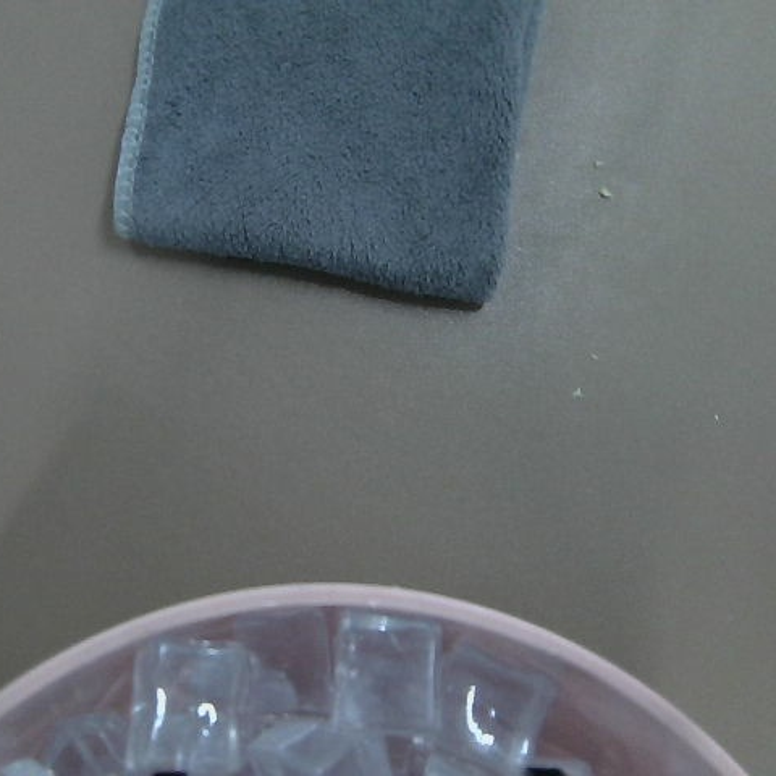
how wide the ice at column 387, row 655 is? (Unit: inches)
It measures about 0.9 in.
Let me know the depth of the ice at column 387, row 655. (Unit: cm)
Approximately 17.2 cm.
